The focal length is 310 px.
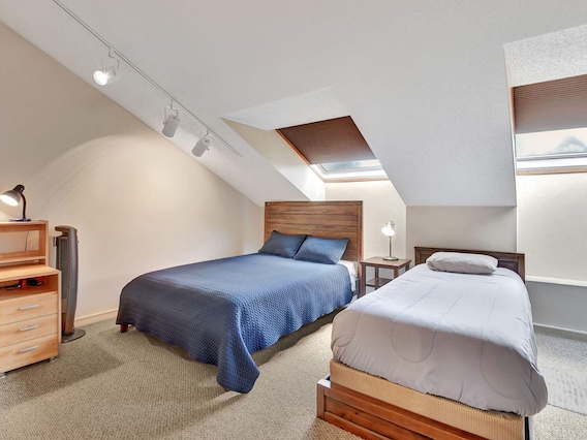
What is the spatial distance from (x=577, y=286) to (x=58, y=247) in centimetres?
474

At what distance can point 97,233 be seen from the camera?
3342mm

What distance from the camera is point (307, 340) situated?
9.51 feet

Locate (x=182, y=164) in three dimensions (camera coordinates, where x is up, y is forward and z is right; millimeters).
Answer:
(713, 4085, -1425)

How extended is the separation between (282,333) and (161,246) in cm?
213

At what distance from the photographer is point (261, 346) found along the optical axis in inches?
92.1

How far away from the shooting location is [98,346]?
277cm

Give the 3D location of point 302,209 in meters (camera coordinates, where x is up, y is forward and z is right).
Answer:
(0.16, 4.49, 0.13)

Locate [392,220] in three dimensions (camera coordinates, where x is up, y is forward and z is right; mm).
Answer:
(-6, 3822, 1227)

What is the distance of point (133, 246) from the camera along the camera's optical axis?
12.0 ft

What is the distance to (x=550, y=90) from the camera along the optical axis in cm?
226

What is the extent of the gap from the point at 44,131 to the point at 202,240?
203 centimetres

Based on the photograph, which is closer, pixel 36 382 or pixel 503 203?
pixel 36 382

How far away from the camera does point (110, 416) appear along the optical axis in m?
1.86

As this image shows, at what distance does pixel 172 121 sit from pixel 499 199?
320cm

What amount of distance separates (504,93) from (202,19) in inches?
80.6

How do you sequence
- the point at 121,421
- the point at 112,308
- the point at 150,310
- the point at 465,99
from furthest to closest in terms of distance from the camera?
1. the point at 112,308
2. the point at 150,310
3. the point at 465,99
4. the point at 121,421

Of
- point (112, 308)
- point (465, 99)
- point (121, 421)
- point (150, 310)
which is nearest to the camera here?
point (121, 421)

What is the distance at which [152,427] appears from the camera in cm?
177

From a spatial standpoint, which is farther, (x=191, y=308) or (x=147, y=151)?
(x=147, y=151)

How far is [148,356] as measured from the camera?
2582 mm

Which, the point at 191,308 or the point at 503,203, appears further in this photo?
the point at 503,203

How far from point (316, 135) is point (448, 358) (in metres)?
2.77
